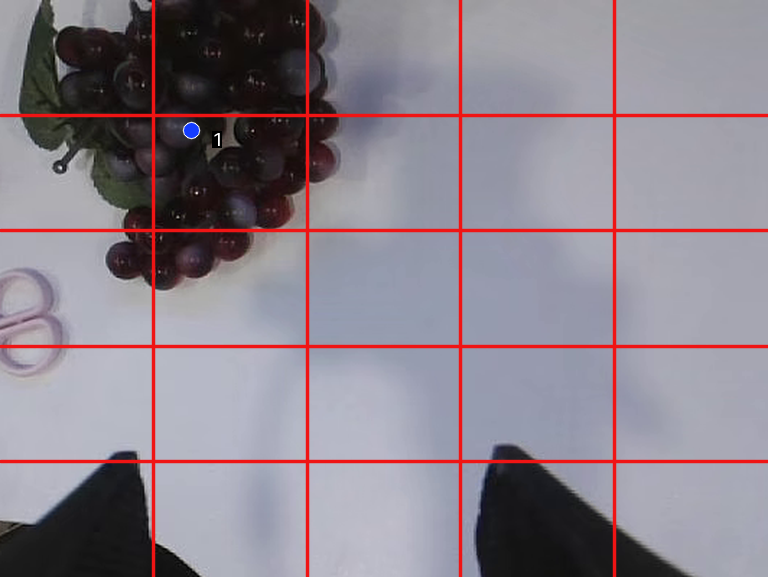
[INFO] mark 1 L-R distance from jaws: left 4.7 cm
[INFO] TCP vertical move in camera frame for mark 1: up
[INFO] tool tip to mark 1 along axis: 21.4 cm
